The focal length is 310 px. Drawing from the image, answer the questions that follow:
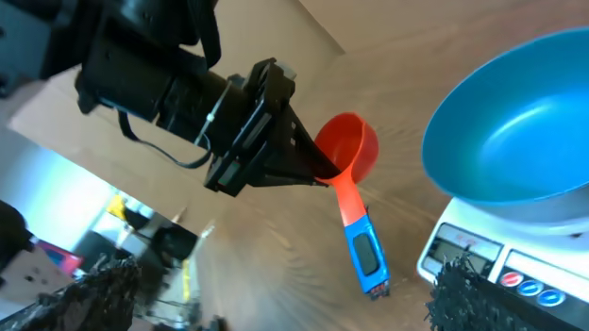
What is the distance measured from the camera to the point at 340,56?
1.016 meters

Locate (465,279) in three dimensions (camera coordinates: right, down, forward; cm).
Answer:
(4.6, 3.0, 8.2)

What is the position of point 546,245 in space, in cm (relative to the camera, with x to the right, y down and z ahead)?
(20.7, 6.6, 25.2)

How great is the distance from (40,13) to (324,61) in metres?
0.960

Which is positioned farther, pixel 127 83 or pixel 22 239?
pixel 22 239

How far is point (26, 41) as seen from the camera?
167 millimetres

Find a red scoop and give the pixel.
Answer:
[350,146]

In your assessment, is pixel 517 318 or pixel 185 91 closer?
pixel 517 318

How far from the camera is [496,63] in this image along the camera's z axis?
301 millimetres

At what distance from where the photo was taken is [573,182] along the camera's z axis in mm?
248

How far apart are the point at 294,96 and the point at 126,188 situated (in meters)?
0.603

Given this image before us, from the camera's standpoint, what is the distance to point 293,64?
1.018 metres

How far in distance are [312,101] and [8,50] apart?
2.721ft

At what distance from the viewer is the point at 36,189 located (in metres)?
2.294

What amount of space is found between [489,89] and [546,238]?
15.1cm

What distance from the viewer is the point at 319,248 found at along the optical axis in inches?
20.18

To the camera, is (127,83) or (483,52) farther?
(483,52)

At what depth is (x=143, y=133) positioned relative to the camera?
918 mm
